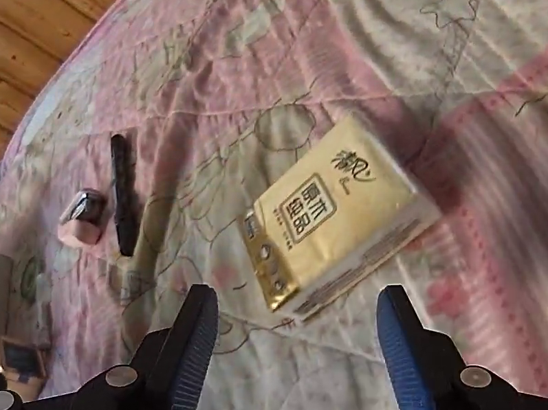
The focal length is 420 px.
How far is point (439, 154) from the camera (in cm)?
17.0
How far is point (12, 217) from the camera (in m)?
0.529
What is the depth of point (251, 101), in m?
0.266
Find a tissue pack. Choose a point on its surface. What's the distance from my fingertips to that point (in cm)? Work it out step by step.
Where the fingertips would meet: at (294, 302), depth ≈ 12.9 cm
Tissue pack: at (342, 219), depth ≈ 15.4 cm
Forward = object depth - fingertip depth = 15.4 - 12.9 = 2.5 cm
Right of the fingertips ≈ 1.8 cm
Down from the fingertips ≈ -2.4 cm
Distance = √(forward² + right² + down²) = √(2.5² + 1.8² + (-2.4)²) = 3.9 cm
